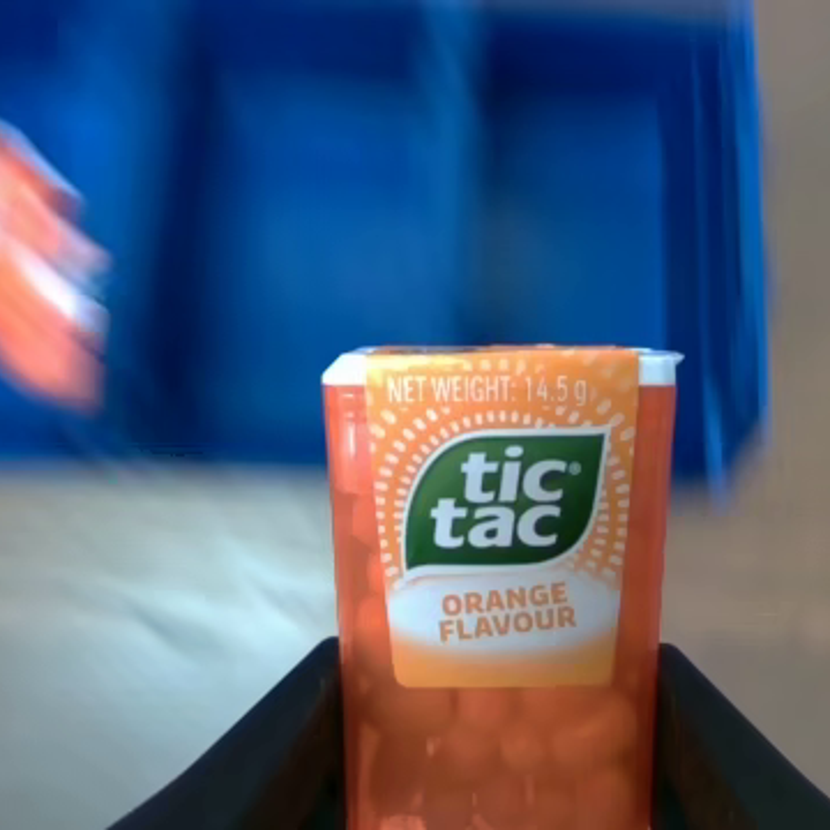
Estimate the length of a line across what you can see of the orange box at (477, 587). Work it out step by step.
Physical span ≈ 3.5 cm
Edge pixels: (337, 587), (660, 587)
Apparent span = 660 - 337 = 323 px
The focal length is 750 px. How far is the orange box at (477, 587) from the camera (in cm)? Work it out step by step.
Distance from the camera = focal length × physical span / apparent span = 750 × 3.5 / 323 = 8.1 cm
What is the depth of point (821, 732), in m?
0.294
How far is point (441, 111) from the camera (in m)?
0.251
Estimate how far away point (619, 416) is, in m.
0.077
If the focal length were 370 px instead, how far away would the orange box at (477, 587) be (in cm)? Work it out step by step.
Distance from the camera = focal length × physical span / apparent span = 370 × 3.5 / 323 = 4.0 cm
